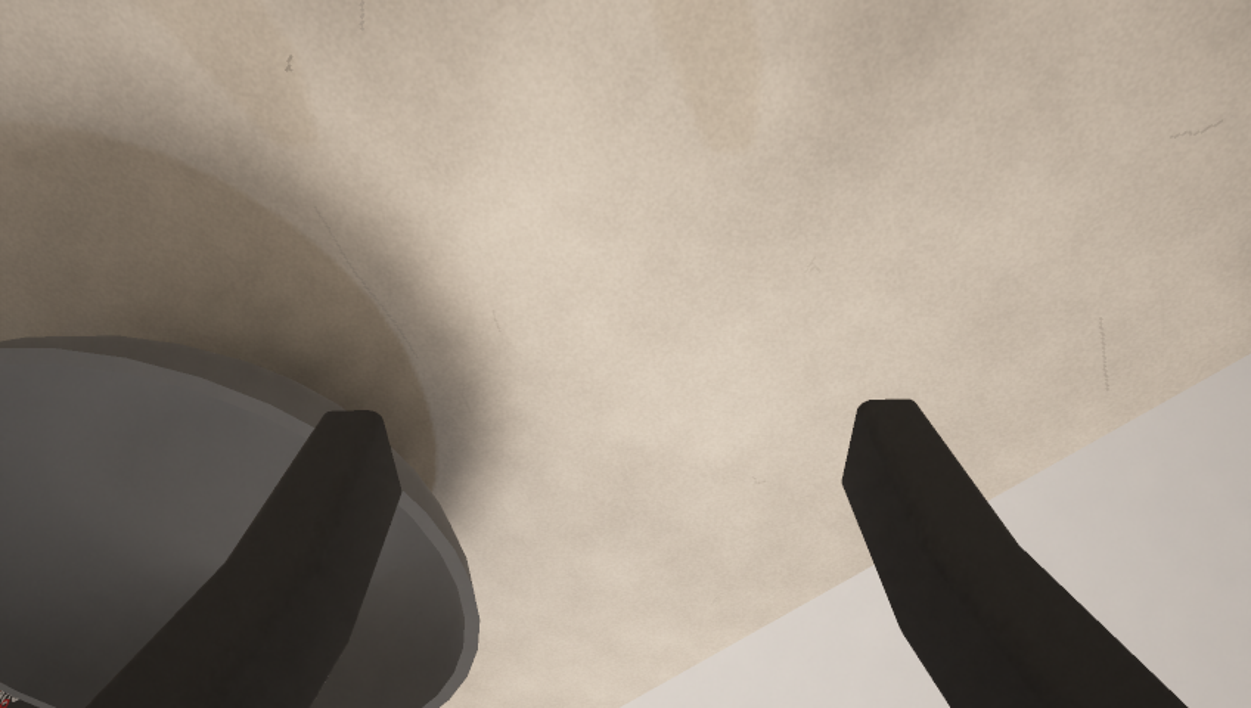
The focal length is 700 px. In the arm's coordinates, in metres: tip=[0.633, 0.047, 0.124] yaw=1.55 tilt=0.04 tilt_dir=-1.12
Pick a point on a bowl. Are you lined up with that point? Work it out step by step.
Bowl: pixel (174, 508)
Going straight down, the gripper lands at: (626, 283)
Offset right in the picture ~ -0.106 m
Offset up in the picture ~ -0.057 m
Picture right, in the arm's axes = (cos(yaw), sin(yaw)) = (cos(1.55), sin(1.55)) = (0.021, 1.000)
Picture up, in the arm's axes = (-sin(yaw), cos(yaw)) = (-1.000, 0.021)
Move = offset right * picture right + offset up * picture up = -0.106 * (0.021, 1.000) + (-0.057) * (-1.000, 0.021) = (0.055, -0.107) m
Target = tip + move = (0.633, 0.047) + (0.055, -0.107) = (0.688, -0.060) m
Length of the move = sqrt(0.055**2 + (-0.107)**2) = 0.120 m
Lined up (within 0.02 m)? 0.120 >= 0.02, so no
